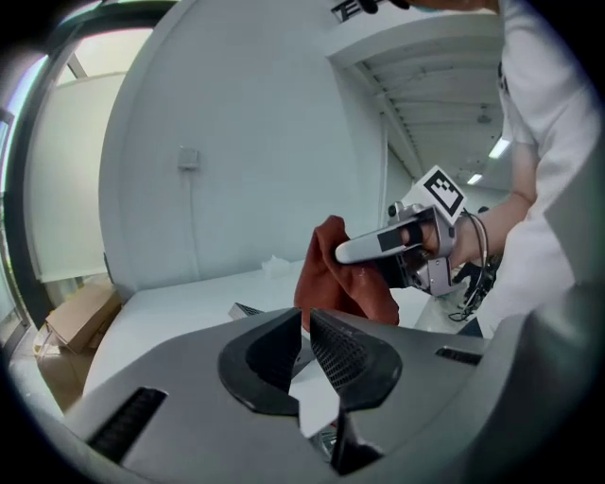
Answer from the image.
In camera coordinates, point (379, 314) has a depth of 14.7 cm.
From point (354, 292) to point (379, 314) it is 4.2 cm.
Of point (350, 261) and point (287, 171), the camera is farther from point (287, 171).
